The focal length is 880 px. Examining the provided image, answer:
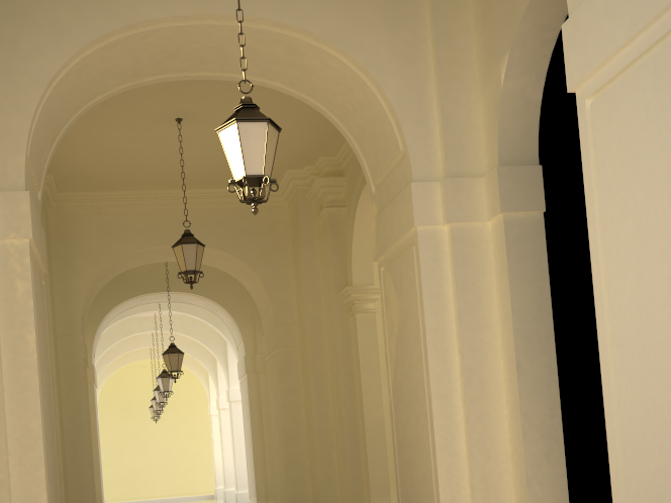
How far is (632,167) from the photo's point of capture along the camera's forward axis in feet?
17.0

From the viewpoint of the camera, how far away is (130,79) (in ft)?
31.7

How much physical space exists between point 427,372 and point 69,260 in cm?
980

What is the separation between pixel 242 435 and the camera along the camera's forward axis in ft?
96.8

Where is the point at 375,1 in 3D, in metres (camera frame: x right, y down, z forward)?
(0.37, -2.35, 9.21)

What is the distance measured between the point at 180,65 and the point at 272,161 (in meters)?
3.25

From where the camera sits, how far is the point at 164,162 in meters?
15.4

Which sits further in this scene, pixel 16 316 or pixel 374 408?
pixel 374 408

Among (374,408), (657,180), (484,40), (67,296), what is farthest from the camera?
(67,296)

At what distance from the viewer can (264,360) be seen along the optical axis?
69.2 ft

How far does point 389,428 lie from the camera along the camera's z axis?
49.5ft

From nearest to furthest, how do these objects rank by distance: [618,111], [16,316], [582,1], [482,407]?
[618,111], [582,1], [16,316], [482,407]

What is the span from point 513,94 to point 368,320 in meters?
7.03

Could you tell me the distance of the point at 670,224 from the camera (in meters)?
4.82

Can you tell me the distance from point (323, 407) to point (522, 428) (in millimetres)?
7930

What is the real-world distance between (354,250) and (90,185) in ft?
16.2

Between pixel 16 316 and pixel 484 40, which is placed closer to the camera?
pixel 16 316

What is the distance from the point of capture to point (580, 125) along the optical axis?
5759mm

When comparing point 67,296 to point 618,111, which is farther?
point 67,296

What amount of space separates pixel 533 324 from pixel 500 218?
3.42 feet

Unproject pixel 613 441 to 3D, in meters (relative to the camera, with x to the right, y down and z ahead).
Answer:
(1.67, 1.13, 5.27)

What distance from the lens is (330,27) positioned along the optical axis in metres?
9.04

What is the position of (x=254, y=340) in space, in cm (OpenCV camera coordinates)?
(-195, 212, 2127)
